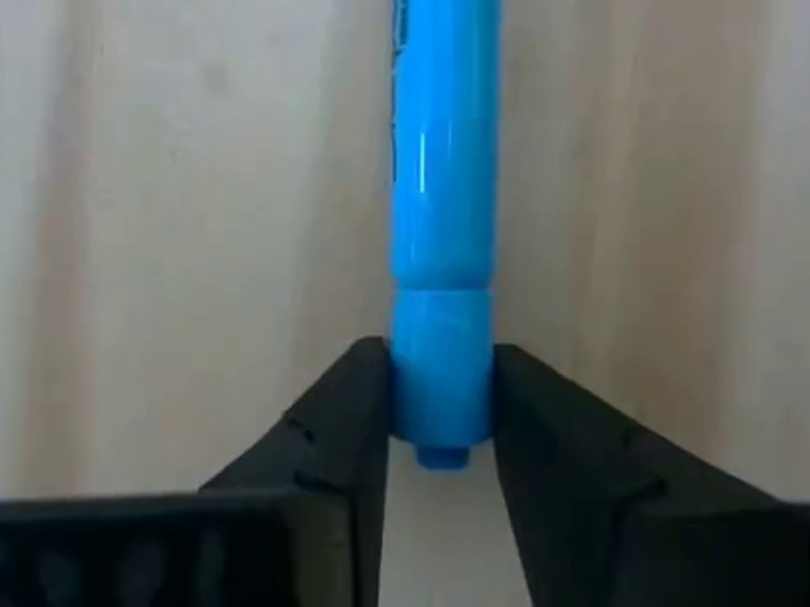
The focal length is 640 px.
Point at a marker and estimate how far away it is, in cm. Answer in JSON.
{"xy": [446, 133], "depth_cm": 9.3}
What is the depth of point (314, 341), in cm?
10.9
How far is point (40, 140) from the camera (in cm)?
10.6
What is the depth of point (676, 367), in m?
0.113
